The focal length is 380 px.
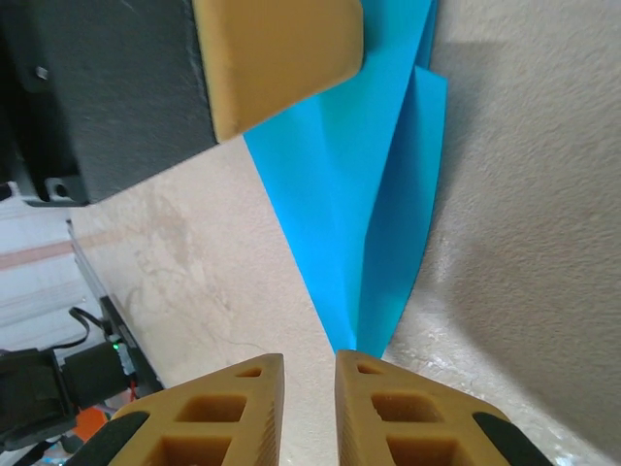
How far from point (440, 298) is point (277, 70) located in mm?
68

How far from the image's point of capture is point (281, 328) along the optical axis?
6.55 inches

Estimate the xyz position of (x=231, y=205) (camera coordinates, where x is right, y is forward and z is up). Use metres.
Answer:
(-0.035, 0.174, 0.012)

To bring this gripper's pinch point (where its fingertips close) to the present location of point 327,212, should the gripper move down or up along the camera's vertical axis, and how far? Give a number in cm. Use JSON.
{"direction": "up", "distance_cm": 4.0}

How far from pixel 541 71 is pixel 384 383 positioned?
0.065 m

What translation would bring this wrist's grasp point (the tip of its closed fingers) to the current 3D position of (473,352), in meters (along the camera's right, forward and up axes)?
(0.040, 0.001, 0.003)

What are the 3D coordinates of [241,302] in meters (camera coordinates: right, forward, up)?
(-0.034, 0.191, -0.036)

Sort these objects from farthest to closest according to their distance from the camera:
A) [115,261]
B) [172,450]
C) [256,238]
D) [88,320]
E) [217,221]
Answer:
[88,320], [115,261], [217,221], [256,238], [172,450]

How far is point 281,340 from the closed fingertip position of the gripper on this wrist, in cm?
7.8

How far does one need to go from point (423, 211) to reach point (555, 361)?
42 millimetres

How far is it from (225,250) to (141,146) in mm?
118

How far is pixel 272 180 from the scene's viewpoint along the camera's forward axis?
13.8 centimetres

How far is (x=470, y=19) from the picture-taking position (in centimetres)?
7.6

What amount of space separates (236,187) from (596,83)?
130mm

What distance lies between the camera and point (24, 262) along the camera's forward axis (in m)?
0.624

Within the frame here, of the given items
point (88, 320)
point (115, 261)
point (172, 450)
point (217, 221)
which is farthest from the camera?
point (88, 320)

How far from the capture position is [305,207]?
5.03 inches

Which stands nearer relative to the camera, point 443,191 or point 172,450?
point 172,450

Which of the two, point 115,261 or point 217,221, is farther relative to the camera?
point 115,261

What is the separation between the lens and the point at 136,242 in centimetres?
32.2

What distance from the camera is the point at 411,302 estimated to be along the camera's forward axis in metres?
0.106

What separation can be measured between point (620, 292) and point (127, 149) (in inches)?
3.82

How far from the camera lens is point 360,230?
10.8 centimetres

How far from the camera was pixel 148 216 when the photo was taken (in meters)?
0.274

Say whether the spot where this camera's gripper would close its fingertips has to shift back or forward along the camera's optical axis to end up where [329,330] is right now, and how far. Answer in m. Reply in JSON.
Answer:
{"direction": "forward", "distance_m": 0.037}

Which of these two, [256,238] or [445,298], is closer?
[445,298]

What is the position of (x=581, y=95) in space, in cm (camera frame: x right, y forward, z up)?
(4.7, 6.5, 2.3)
